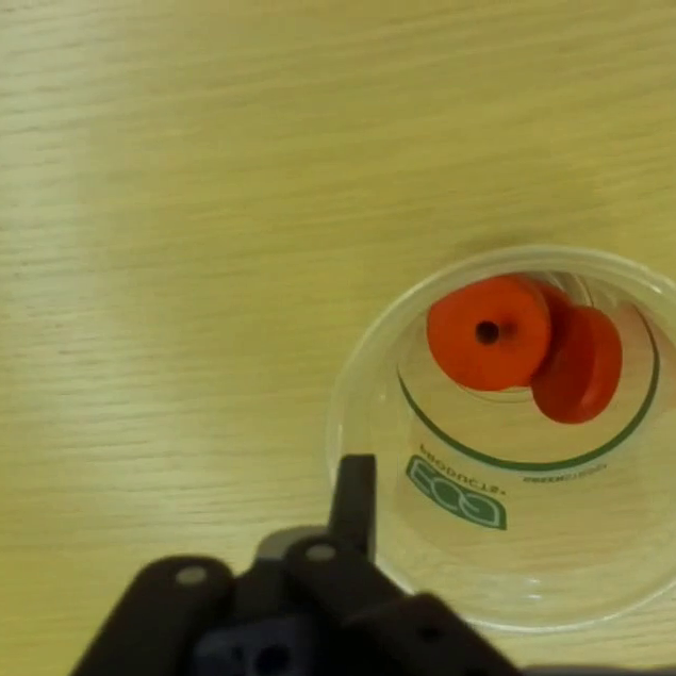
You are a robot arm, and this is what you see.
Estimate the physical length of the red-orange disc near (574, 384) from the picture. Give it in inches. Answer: Around 1.4 inches, longest side.
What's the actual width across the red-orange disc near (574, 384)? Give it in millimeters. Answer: I'd say 23 millimeters.
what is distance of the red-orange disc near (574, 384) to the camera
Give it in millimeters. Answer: It's roughly 241 millimeters from the lens.
